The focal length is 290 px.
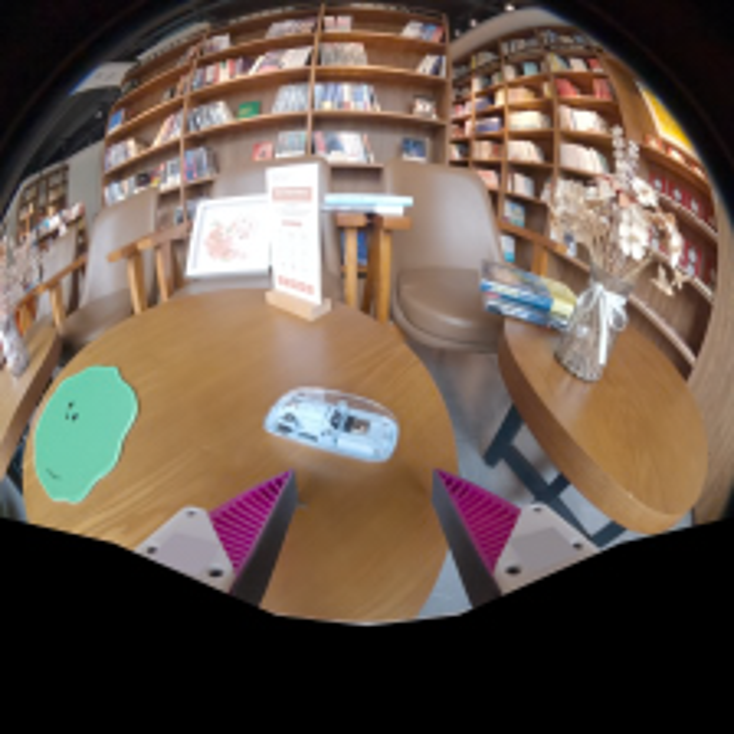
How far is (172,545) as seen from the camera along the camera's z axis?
0.214 ft

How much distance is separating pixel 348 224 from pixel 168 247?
58.6 cm

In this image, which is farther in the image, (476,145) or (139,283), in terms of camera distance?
(476,145)

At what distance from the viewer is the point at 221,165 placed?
149.3cm

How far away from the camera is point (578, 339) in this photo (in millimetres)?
308

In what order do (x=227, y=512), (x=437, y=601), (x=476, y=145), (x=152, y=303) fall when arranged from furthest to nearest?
(x=476, y=145) > (x=152, y=303) > (x=437, y=601) > (x=227, y=512)

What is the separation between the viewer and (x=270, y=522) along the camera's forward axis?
0.10 metres

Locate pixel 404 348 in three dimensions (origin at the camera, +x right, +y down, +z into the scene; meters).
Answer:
(0.047, -0.021, 0.354)

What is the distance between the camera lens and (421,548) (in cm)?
16.6

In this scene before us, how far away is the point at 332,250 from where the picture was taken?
2.914 feet

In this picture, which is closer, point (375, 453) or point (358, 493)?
point (358, 493)

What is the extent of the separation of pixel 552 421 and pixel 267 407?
308 millimetres

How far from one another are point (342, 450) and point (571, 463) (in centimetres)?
25.4

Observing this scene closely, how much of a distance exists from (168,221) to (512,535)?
256.0 centimetres

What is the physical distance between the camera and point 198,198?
1.51 m

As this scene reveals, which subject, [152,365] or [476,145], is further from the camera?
[476,145]

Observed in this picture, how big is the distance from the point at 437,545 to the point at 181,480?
8.11 inches

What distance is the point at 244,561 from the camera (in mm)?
71

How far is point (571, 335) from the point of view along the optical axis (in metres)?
0.32

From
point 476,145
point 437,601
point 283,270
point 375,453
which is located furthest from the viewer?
point 476,145

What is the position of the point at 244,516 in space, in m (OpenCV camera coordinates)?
(-0.052, 0.063, 0.101)

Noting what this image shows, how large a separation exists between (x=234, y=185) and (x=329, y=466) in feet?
3.44

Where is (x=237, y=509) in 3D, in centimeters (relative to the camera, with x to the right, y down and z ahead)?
(-5.6, 6.2, 10.3)
